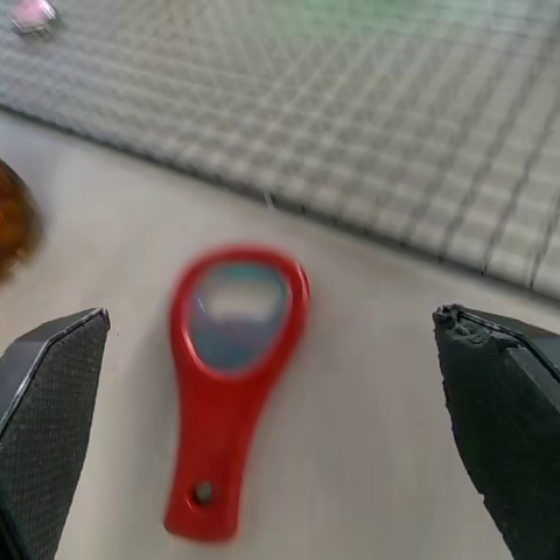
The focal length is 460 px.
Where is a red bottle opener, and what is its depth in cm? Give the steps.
Position in the image: (226, 380)
Edges: (166, 529), (261, 247)
Apparent span = sqrt((261 - 166)^2 + (529 - 247)^2) = 298 px
Physical span: about 9.0 cm
Distance from the camera = focal length * physical span / apparent span = 460 * 9.0 / 298 = 13.9 cm
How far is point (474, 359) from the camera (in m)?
0.082
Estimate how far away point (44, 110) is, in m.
0.235
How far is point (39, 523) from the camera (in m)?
0.066
